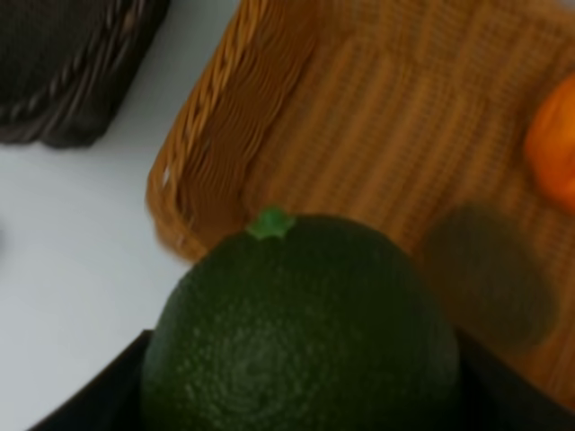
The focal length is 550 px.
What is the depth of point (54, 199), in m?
0.321
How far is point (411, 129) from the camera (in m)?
0.330
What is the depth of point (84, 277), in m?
0.313
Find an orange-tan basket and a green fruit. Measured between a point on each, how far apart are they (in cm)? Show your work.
Orange-tan basket: at (380, 112), depth ~ 33.5 cm
Green fruit: at (306, 327), depth ~ 8.0 cm
Gap in the image plane ~ 9.6 cm
Depth gap = 33.5 - 8.0 = 25.5 cm
Total distance = sqrt(gap in the image plane**2 + depth gap**2) = sqrt(9.6**2 + 25.5**2) = 27.2 cm
